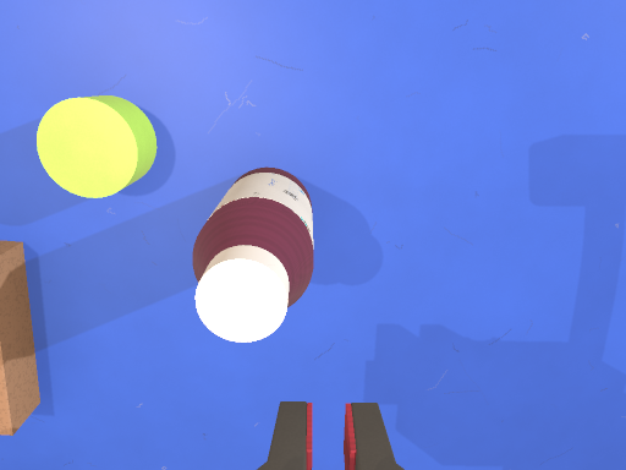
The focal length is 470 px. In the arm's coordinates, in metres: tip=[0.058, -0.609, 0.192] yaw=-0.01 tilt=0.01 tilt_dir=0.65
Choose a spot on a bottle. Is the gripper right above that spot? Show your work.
Bottle: pixel (254, 255)
Going straight down, the gripper lands at: (320, 286)
Error right in the image ≈ -0.026 m
Error up in the image ≈ 0.060 m
Image right, in the arm's axes = (cos(yaw), sin(yaw)) = (cos(-0.01), sin(-0.01)) = (1.000, -0.010)
Image up, in the arm's axes = (-sin(yaw), cos(yaw)) = (0.010, 1.000)
Move = error right × image right + error up × image up = -0.026 × (1.000, -0.010) + 0.060 × (0.010, 1.000) = (-0.025, 0.060) m
New position = tip + move = (0.058, -0.609) + (-0.025, 0.060) = (0.033, -0.549) m
Length of the move = √((-0.025)² + 0.060²) = 0.065 m
Lined up (within 0.02 m)? 0.065 ≥ 0.02, so no
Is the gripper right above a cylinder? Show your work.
Cylinder: pixel (95, 145)
Going straight down, the gripper lands at: (320, 286)
Error right in the image ≈ -0.107 m
Error up in the image ≈ 0.083 m
Image right, in the arm's axes = (cos(yaw), sin(yaw)) = (cos(-0.01), sin(-0.01)) = (1.000, -0.010)
Image up, in the arm's axes = (-sin(yaw), cos(yaw)) = (0.010, 1.000)
Move = error right × image right + error up × image up = -0.107 × (1.000, -0.010) + 0.083 × (0.010, 1.000) = (-0.106, 0.084) m
New position = tip + move = (0.058, -0.609) + (-0.106, 0.084) = (-0.048, -0.525) m
Length of the move = √((-0.106)² + 0.084²) = 0.135 m
Lined up (within 0.02 m)? 0.135 ≥ 0.02, so no
